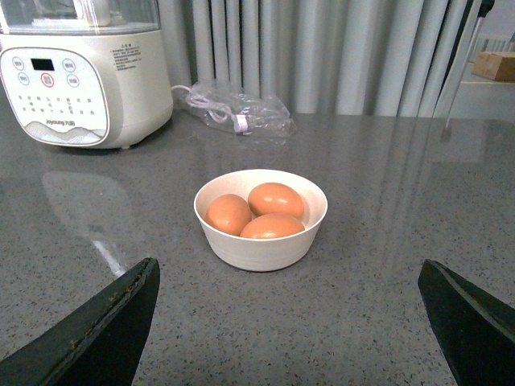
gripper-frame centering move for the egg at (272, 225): 0.3 centimetres right / 7.8 centimetres down
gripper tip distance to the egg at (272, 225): 15.6 centimetres
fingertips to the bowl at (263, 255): 14.9 centimetres
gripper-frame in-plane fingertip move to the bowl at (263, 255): 0.4 centimetres left / 9.3 centimetres down
